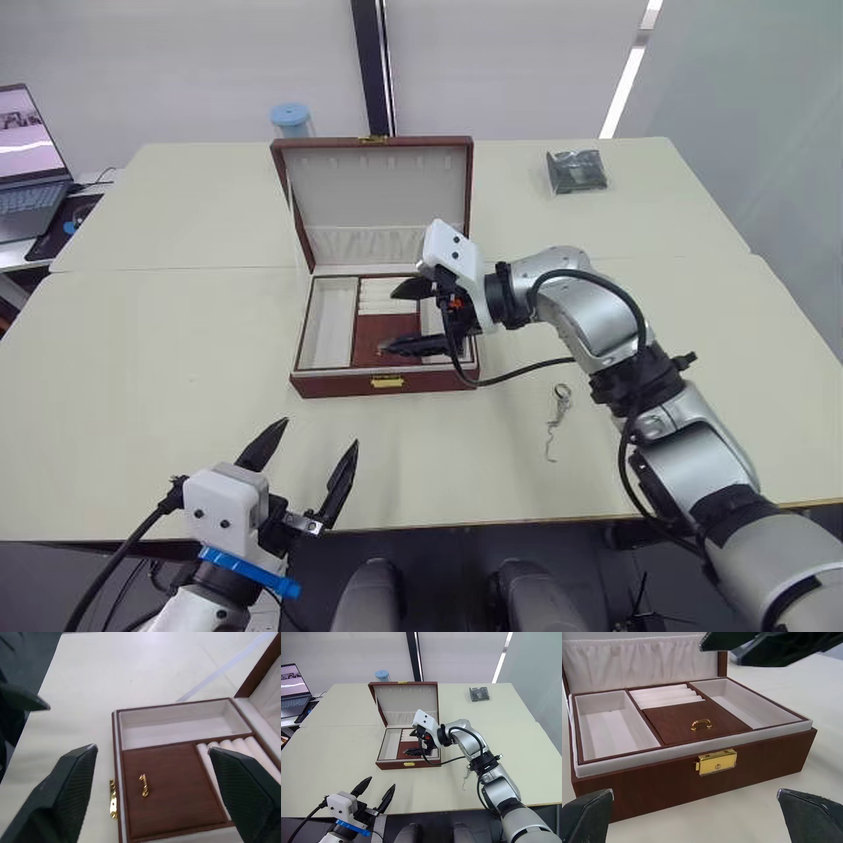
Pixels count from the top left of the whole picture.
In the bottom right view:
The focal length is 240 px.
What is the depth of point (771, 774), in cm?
24.1
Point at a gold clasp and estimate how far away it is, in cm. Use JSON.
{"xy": [716, 762], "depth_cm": 19.7}
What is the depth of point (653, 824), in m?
0.198
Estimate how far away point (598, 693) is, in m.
0.289
